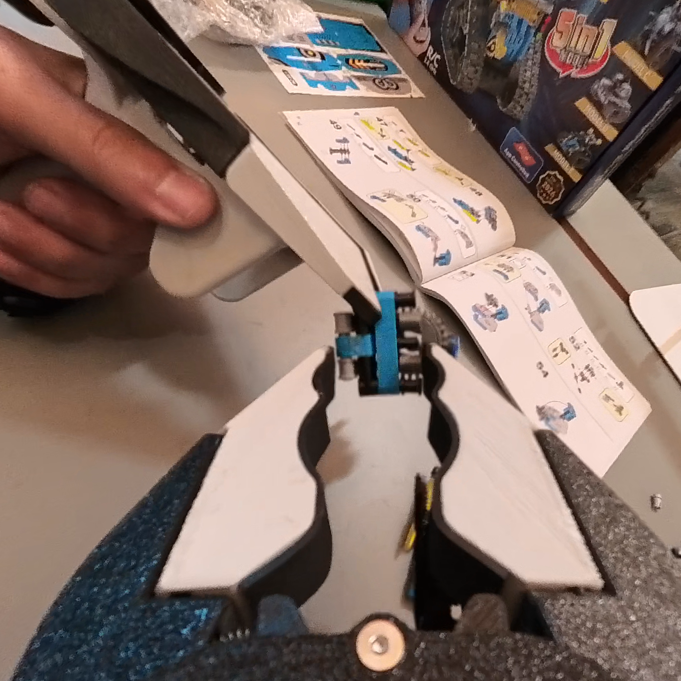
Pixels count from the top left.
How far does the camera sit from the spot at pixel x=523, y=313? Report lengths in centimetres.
Looks like 29.8 cm.

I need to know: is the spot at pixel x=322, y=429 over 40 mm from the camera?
Yes.

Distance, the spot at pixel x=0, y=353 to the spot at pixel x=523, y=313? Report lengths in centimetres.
My estimate is 30.7 cm.

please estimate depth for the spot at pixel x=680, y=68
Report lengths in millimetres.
The depth is 296 mm.

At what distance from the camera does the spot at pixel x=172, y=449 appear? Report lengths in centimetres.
About 18.6 cm.

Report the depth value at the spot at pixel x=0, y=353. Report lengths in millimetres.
It's 191 mm away.

